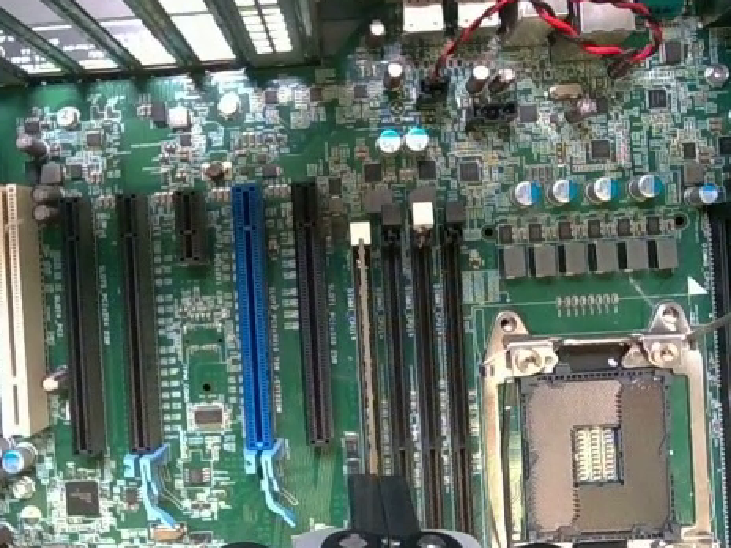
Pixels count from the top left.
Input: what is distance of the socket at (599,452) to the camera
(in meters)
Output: ~0.222 meters
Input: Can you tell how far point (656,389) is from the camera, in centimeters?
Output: ~22.0 centimeters
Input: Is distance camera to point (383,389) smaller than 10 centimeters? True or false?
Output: False
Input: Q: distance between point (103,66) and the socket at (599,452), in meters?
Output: ~0.220 meters
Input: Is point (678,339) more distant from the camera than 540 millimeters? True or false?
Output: False
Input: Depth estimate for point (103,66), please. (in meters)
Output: ~0.209 meters
